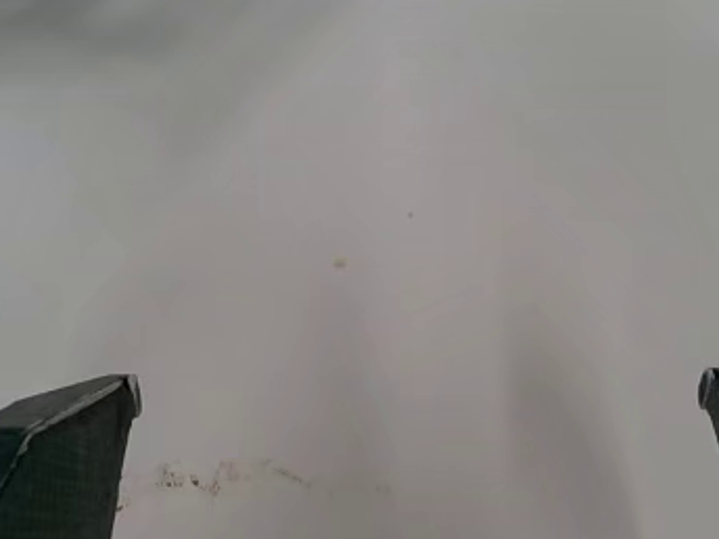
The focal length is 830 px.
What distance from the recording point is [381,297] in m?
0.189

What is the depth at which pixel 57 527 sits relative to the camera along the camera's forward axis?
0.075 m

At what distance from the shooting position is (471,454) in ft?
0.508

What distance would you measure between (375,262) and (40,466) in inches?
5.12

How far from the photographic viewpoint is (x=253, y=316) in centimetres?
18.8

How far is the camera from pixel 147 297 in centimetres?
19.3

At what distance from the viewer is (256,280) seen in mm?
196

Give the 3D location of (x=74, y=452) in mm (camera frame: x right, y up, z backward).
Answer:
(-28, -18, -81)

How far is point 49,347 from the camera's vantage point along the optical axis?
0.603 feet

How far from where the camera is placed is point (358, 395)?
0.168 m

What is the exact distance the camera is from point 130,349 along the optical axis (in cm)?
18.2

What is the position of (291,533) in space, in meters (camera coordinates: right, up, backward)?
(-0.012, -0.047, -0.144)

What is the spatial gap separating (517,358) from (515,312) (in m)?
0.013

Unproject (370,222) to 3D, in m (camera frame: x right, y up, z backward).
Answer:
(0.003, 0.011, -0.209)
